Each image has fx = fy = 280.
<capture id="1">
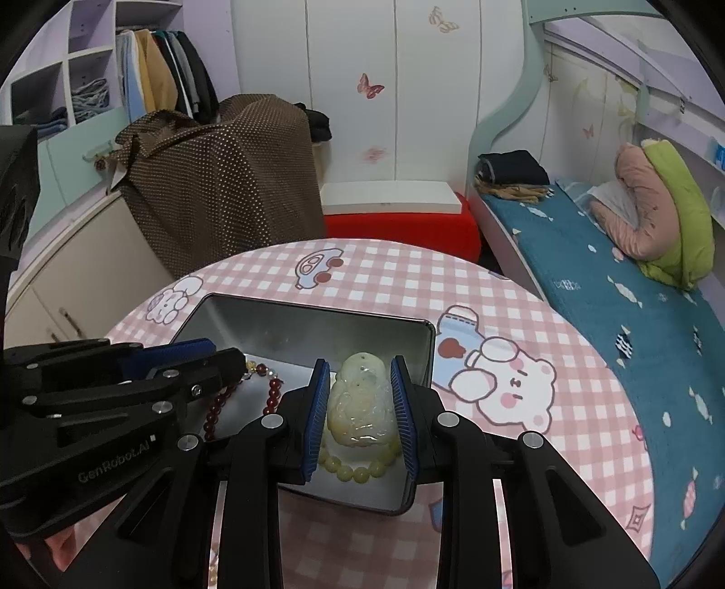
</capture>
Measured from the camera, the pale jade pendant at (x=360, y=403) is 11.1 centimeters away.
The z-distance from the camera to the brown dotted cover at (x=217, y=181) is 59.1 centimeters.
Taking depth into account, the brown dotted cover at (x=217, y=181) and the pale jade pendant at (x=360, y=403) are 68.5 centimeters apart.
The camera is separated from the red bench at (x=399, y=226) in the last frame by 114.7 centimeters.
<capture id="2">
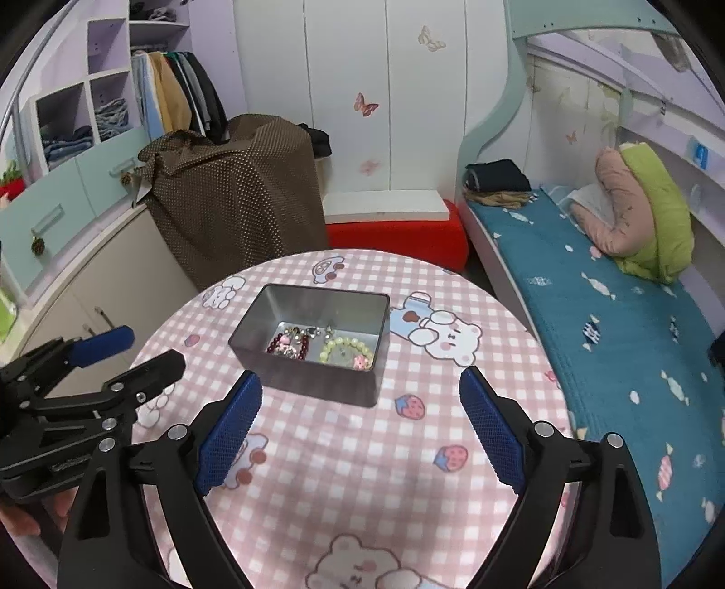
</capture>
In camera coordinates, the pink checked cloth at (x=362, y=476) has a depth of 21.3 centimeters.
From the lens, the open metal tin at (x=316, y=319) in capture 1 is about 15.6 centimeters away.
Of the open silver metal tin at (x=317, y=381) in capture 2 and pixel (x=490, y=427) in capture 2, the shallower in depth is pixel (x=490, y=427) in capture 2.
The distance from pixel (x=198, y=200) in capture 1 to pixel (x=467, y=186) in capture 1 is 124.0 centimeters.
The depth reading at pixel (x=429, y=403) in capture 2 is 26.2 centimeters.
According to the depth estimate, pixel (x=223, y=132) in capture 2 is 111.6 centimeters from the camera.
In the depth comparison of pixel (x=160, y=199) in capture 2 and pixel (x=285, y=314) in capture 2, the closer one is pixel (x=285, y=314) in capture 2.
